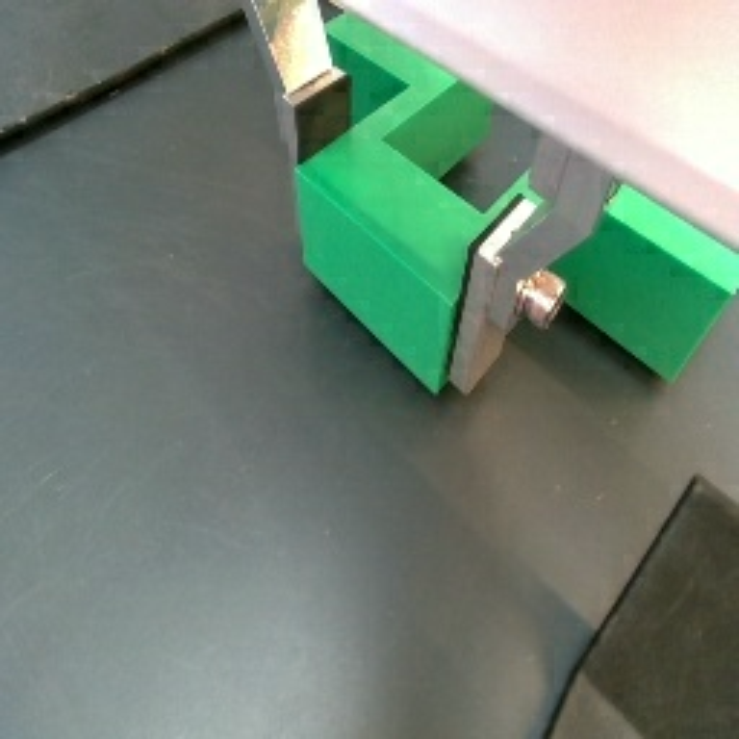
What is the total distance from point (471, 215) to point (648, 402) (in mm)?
72

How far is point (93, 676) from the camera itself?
4.17 inches

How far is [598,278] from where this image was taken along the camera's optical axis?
6.02 inches

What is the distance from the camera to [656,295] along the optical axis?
142 millimetres

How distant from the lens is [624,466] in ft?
0.43

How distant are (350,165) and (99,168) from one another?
0.421 feet

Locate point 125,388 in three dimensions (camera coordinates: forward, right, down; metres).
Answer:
(0.146, -0.076, 0.004)

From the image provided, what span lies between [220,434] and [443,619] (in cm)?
7.5

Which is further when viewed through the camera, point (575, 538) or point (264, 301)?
point (264, 301)

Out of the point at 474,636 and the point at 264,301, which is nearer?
the point at 474,636

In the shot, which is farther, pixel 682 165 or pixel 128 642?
pixel 128 642

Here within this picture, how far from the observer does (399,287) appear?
0.14 meters

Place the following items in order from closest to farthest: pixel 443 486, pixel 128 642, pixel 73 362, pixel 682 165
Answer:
pixel 682 165 < pixel 128 642 < pixel 443 486 < pixel 73 362

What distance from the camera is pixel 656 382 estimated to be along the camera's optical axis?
0.482ft

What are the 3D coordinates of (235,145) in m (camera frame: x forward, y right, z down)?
(0.212, -0.059, -0.080)

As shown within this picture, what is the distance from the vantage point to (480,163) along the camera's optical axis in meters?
0.21

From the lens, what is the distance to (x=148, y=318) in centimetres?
16.0

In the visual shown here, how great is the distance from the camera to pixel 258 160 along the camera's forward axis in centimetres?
20.6

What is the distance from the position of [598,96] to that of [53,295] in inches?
7.06

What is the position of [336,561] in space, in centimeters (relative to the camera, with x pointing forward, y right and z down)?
(11.9, -0.6, 3.7)

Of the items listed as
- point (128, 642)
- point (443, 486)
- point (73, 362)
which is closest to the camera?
point (128, 642)

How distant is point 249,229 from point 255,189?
0.067 feet

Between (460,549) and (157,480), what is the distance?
87 millimetres
